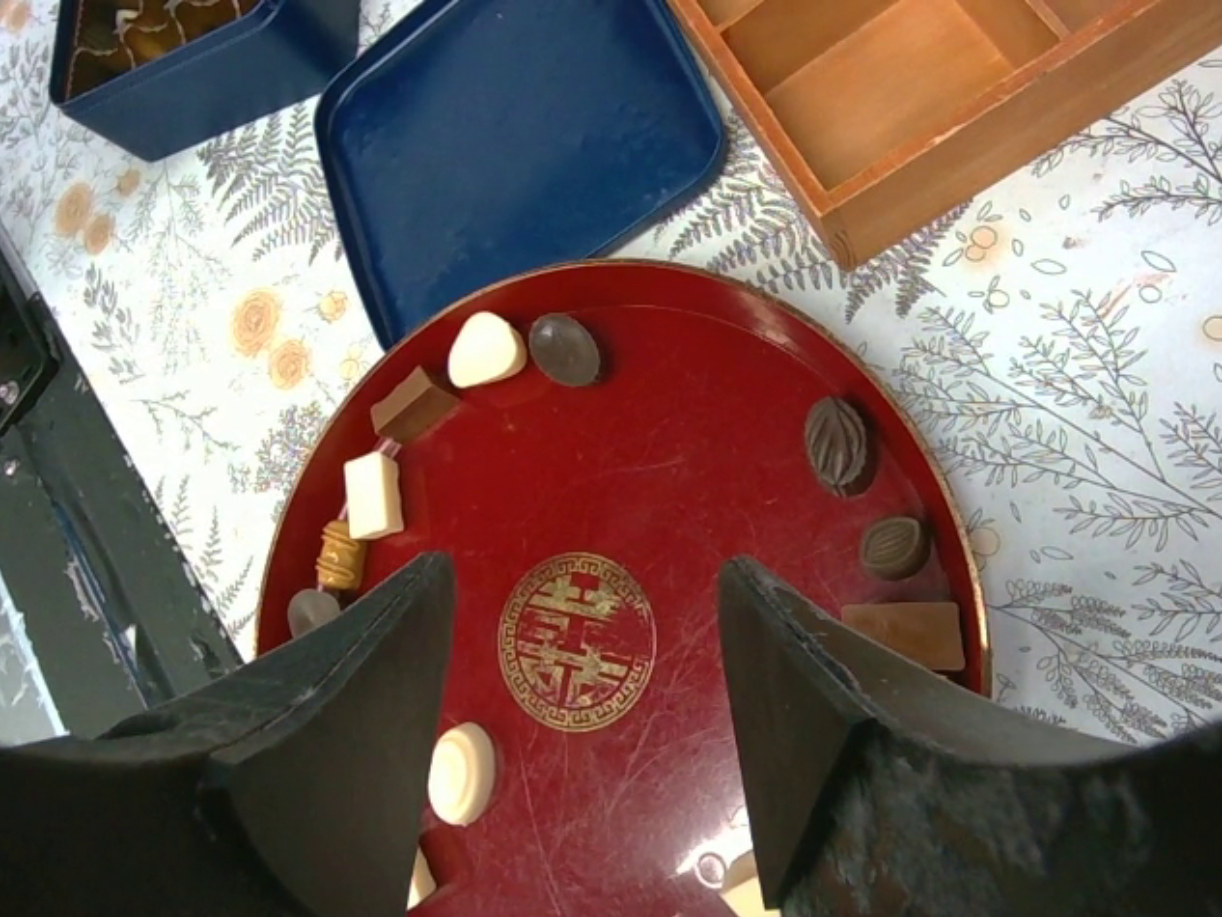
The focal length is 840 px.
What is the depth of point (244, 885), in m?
0.062
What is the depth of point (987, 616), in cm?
27.3
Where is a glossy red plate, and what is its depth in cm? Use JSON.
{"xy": [589, 493], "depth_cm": 34.2}
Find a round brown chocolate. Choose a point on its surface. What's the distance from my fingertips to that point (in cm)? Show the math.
Where the fingertips would meet: at (584, 576), depth: about 14.9 cm
Round brown chocolate: at (566, 356), depth: about 33.6 cm
Ahead = object depth - fingertip depth = 33.6 - 14.9 = 18.7 cm
Right of the fingertips: about -0.8 cm
Down from the fingertips: about -6.5 cm
Distance = sqrt(ahead^2 + right^2 + down^2) = sqrt(18.7^2 + (-0.8)^2 + (-6.5)^2) = 19.8 cm
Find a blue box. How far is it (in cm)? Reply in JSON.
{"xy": [265, 62], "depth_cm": 44.1}
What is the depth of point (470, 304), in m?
0.358
